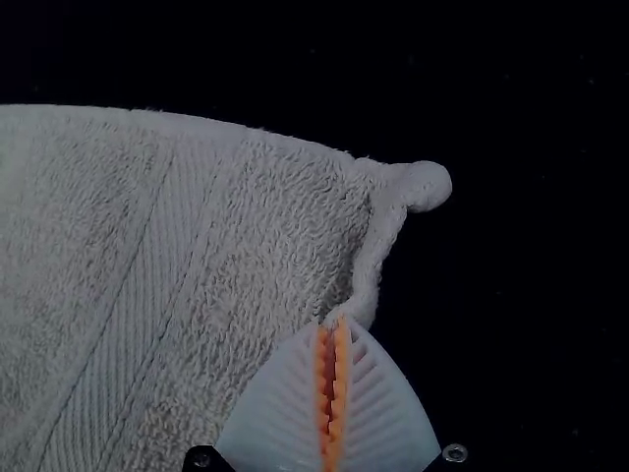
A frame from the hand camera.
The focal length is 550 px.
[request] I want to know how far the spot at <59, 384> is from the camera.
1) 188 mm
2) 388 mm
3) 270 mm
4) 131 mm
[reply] 4) 131 mm
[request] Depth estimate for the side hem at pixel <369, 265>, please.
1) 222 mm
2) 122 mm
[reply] 2) 122 mm
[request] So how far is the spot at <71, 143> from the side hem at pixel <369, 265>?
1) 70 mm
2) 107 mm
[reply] 2) 107 mm
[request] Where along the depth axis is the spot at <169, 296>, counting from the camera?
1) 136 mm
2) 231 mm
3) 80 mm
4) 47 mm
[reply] 1) 136 mm
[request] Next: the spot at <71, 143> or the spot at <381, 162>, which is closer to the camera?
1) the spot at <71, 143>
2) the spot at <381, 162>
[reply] 2) the spot at <381, 162>
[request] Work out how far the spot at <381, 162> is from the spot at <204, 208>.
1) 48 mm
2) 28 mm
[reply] 1) 48 mm
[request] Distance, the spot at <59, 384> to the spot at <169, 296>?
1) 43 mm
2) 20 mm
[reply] 1) 43 mm
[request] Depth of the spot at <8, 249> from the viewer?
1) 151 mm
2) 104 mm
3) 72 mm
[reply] 1) 151 mm
